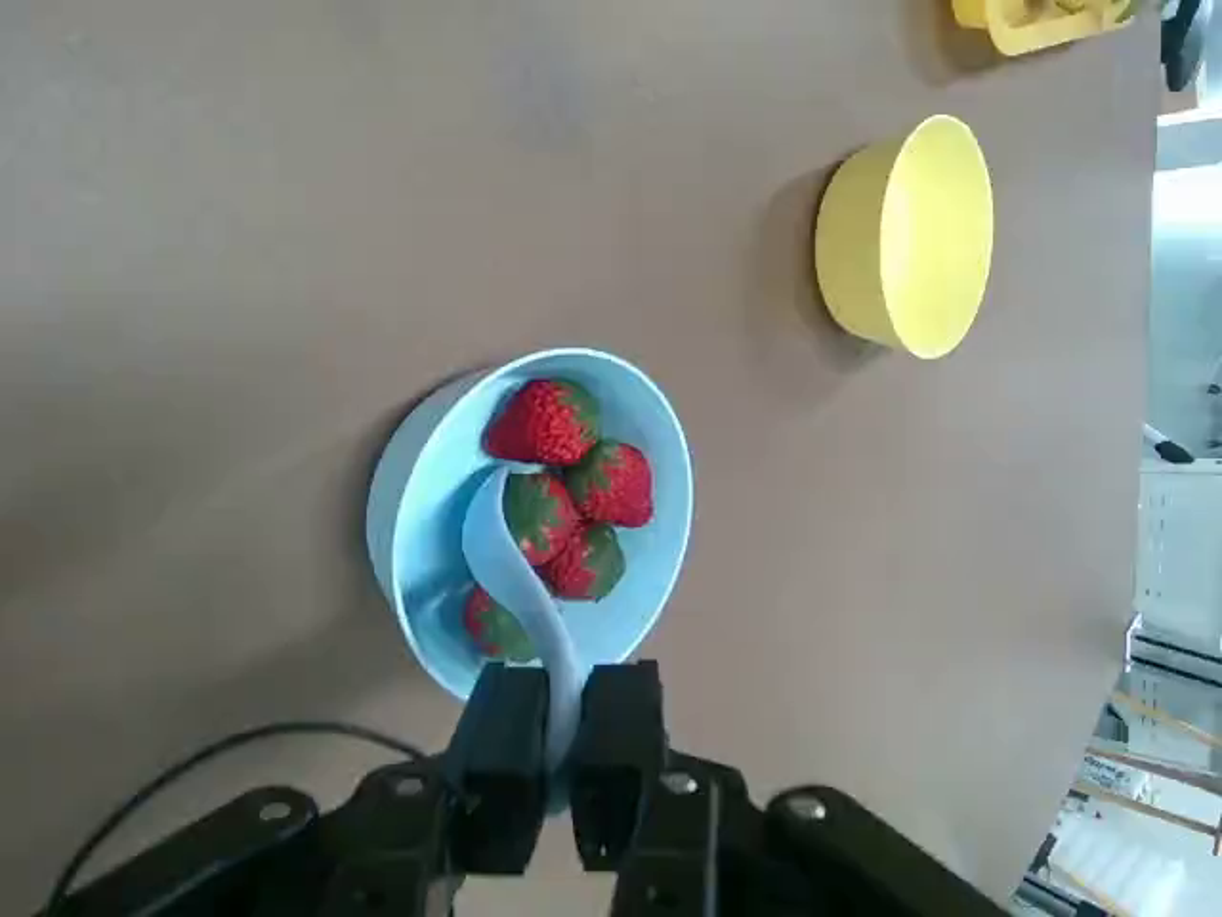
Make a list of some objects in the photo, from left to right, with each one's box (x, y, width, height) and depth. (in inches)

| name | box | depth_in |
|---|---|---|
| light blue bowl | [367, 348, 326, 351] | 9.7 |
| red strawberry | [464, 585, 73, 78] | 9.8 |
| red strawberry | [485, 378, 115, 88] | 9.6 |
| red strawberry | [502, 472, 78, 93] | 9.6 |
| red strawberry | [540, 523, 86, 79] | 10.4 |
| red strawberry | [565, 439, 88, 88] | 10.2 |
| yellow plastic container | [813, 115, 180, 244] | 16.8 |

